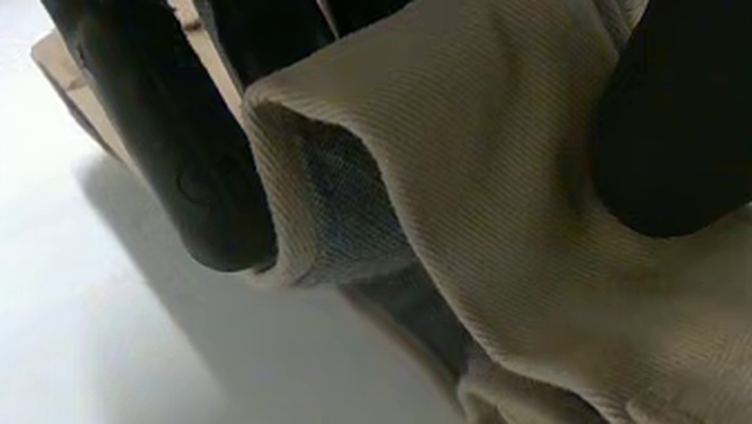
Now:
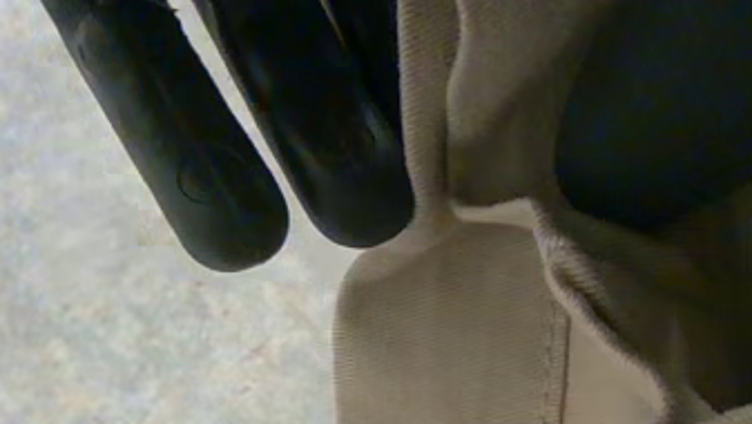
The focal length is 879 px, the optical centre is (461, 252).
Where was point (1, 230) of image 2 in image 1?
out of view
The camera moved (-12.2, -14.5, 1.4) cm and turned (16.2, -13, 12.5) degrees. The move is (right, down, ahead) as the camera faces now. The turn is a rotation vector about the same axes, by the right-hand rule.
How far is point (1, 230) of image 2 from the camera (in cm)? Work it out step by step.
In image 1: out of view, so can't triangulate
Estimated depth ~ 62.1 cm
